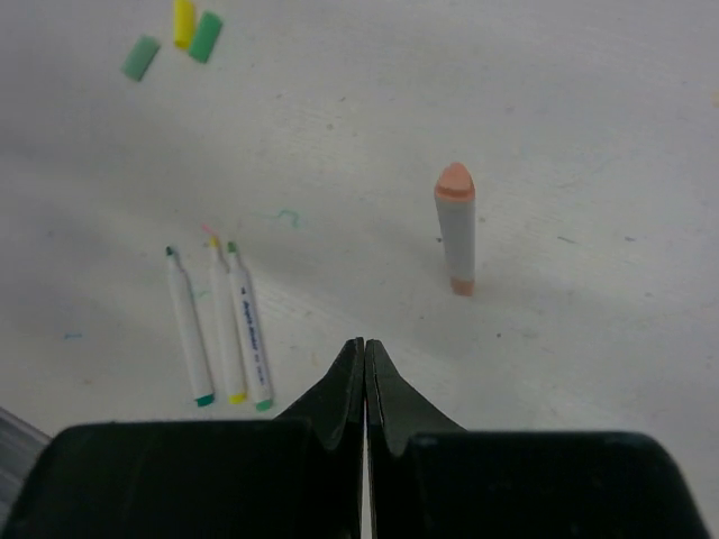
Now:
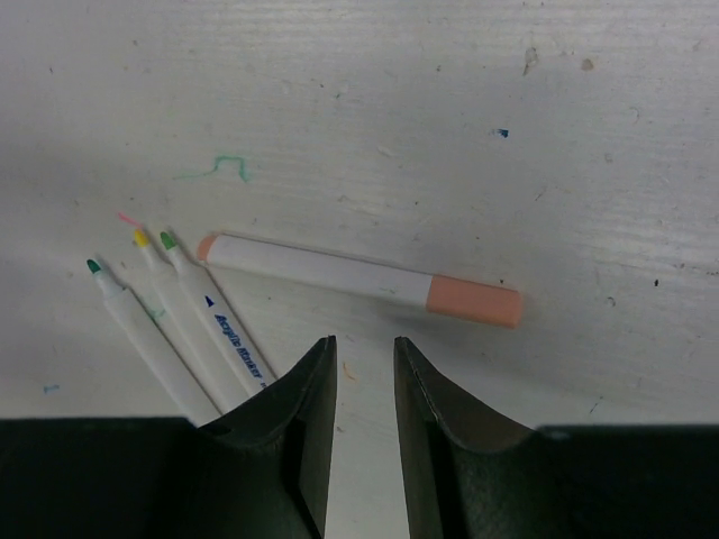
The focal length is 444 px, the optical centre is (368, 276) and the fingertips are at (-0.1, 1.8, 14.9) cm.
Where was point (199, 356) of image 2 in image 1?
[218, 327]
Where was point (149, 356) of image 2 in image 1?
[183, 319]
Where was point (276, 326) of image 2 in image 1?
[280, 316]
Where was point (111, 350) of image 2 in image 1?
[146, 314]
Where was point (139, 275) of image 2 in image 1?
[198, 265]
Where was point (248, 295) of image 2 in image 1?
[270, 294]
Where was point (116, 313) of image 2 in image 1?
[171, 285]
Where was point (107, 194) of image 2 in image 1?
[200, 211]
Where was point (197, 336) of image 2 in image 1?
[225, 312]
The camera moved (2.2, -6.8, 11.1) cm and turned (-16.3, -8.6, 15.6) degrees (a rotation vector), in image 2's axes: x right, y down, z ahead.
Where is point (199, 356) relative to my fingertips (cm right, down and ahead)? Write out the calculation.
Match in image 1: (218, 327)
Lens distortion: small
Without the rotation = (218, 327) rotated by (16.3, 8.6, -15.6) degrees = (291, 230)
Shift in y = 230 - 356 = -126 px
Pixels from centre = 230 - 276 = -46 px
Depth = (focal length * move down - pixels from centre * move ahead) / shift = (444 * (-6.8) - (-46) * 11.1) / (-126) = (-3019.2 - (-510.6)) / (-126) = -2508.6 / (-126) = 19.9 cm
Right of the camera = (x - centre x) * depth / focal length = (199 - 368) * 19.9 / 444 = -7.6 cm
Down from the camera = (y - centre y) * depth / focal length = (356 - 276) * 19.9 / 444 = 3.6 cm
From the fingertips = (right, down, depth) - fingertips = (-7.6, 3.6, 19.9) - (-0.1, 1.8, 14.9) = (-7.5, 1.8, 5.0) cm
Between the fingers? no
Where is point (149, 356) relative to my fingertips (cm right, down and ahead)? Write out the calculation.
Match in image 1: (183, 319)
Lens distortion: small
Without the rotation = (183, 319) rotated by (16.3, 8.6, -15.6) degrees = (257, 231)
Shift in y = 231 - 356 = -125 px
Pixels from centre = 231 - 276 = -45 px
Depth = (focal length * move down - pixels from centre * move ahead) / shift = (444 * (-6.8) - (-45) * 11.1) / (-125) = (-3019.2 - (-499.5)) / (-125) = -2519.7 / (-125) = 20.2 cm
Right of the camera = (x - centre x) * depth / focal length = (149 - 368) * 20.2 / 444 = -10.0 cm
Down from the camera = (y - centre y) * depth / focal length = (356 - 276) * 20.2 / 444 = 3.6 cm
From the fingertips = (right, down, depth) - fingertips = (-10.0, 3.6, 20.2) - (-0.1, 1.8, 14.9) = (-9.9, 1.8, 5.3) cm
Between the fingers? no
